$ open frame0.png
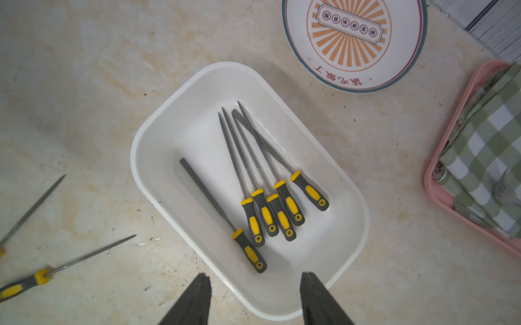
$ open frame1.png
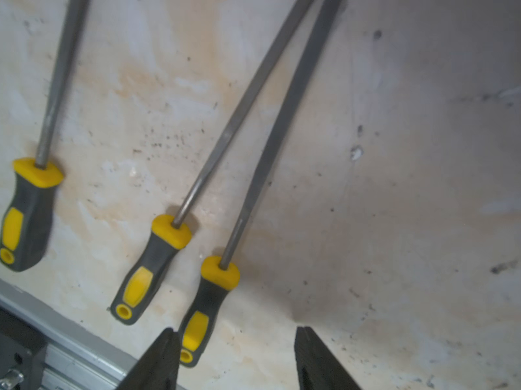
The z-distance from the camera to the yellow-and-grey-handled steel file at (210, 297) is 93 millimeters.
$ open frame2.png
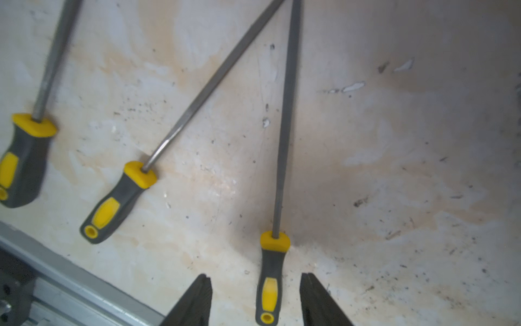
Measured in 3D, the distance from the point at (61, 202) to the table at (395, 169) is 209 millimeters.
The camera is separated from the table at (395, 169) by 91 millimeters.
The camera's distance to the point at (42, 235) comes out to 138 millimeters.
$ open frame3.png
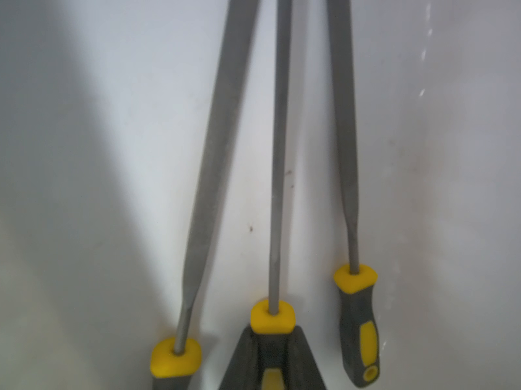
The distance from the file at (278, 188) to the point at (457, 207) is 63 millimeters.
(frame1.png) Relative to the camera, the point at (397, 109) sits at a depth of 74 millimeters.
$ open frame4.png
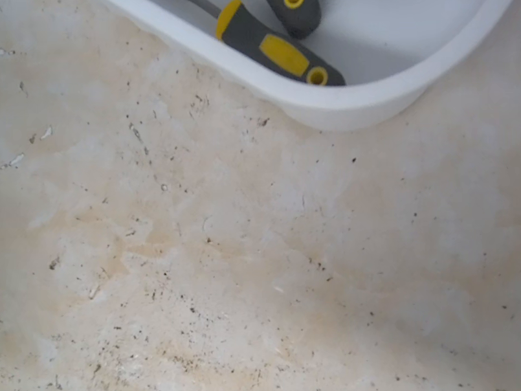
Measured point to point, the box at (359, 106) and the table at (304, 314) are 94 millimeters apart.
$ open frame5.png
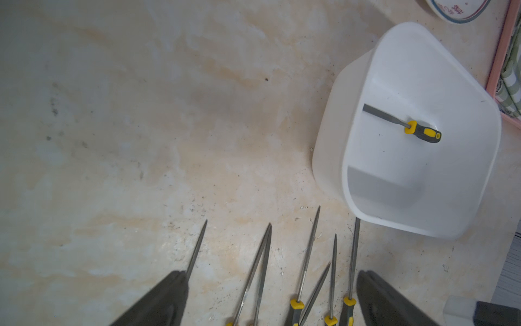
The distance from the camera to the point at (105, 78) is 133 millimeters.
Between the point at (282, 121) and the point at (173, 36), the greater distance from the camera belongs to the point at (282, 121).
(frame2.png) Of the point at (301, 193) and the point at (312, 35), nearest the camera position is the point at (312, 35).
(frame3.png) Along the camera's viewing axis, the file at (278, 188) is 73 millimeters out.
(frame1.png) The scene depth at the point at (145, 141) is 87 millimeters.
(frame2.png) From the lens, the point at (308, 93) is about 87 millimeters away.
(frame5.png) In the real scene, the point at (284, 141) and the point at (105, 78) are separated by 154 millimeters, point to point.
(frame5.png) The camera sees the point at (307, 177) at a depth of 210 millimeters.
